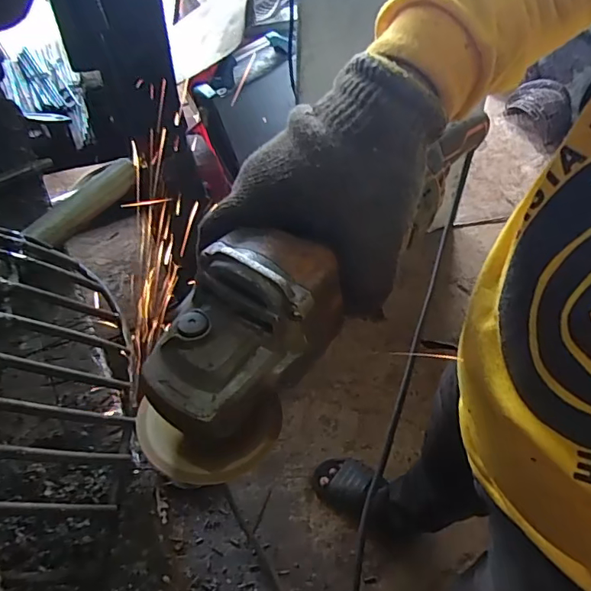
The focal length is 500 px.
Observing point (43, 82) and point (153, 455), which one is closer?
point (153, 455)

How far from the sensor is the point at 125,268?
1488 mm

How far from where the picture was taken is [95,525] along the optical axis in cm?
24.4

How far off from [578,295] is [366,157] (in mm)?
121

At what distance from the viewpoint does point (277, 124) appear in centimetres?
141.8

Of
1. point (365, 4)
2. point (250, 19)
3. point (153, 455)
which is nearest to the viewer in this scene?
point (153, 455)

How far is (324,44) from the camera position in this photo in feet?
3.78

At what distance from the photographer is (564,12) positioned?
0.28 m

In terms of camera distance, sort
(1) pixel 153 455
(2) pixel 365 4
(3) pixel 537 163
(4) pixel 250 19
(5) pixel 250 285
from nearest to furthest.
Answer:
(5) pixel 250 285, (1) pixel 153 455, (2) pixel 365 4, (4) pixel 250 19, (3) pixel 537 163

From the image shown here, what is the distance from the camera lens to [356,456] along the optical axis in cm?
119.3

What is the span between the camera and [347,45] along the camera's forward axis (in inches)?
46.57

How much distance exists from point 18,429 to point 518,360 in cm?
27.7

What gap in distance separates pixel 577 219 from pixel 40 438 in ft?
1.02

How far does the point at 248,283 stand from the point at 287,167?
65mm

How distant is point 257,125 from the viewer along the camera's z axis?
1374mm

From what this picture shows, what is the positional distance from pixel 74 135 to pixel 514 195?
1469 mm

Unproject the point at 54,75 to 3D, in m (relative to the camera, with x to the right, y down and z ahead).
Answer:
(-0.638, -0.582, 1.317)

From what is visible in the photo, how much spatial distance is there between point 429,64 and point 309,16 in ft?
3.29

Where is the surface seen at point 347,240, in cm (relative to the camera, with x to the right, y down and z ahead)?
(2.6, -2.8, 25.2)

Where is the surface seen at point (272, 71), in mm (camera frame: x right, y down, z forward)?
(-59, -589, 1307)

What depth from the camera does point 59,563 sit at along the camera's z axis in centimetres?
23.5

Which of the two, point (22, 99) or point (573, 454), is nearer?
point (573, 454)

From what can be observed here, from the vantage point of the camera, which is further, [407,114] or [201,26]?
[201,26]
